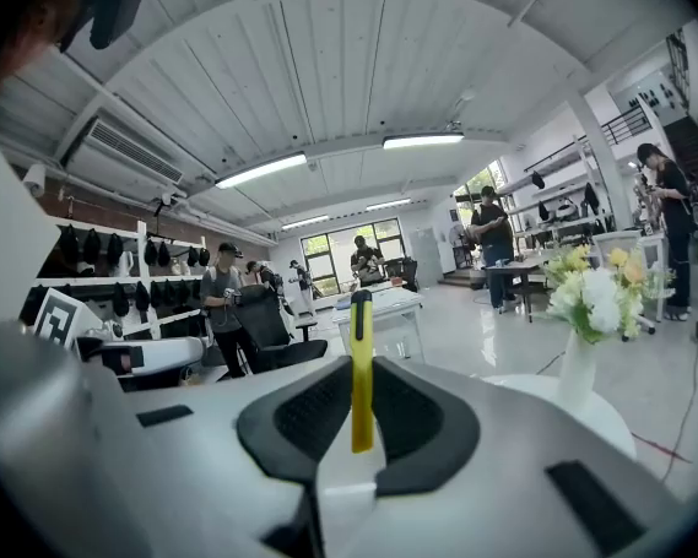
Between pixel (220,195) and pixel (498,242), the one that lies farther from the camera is pixel (220,195).
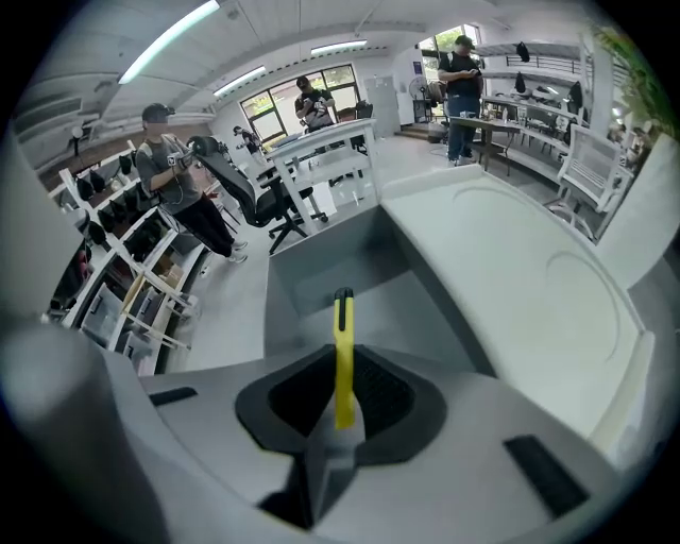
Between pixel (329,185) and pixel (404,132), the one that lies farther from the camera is pixel (404,132).
